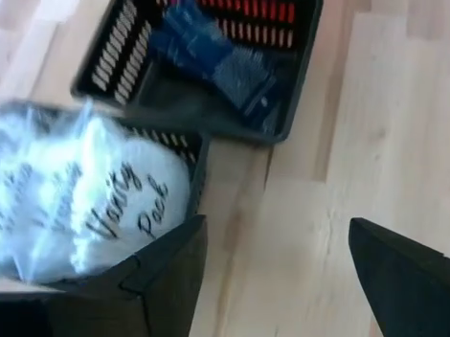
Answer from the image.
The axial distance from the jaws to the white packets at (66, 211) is 60 mm.
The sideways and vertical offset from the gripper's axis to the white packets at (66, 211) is 115 mm to the left and 23 mm down.
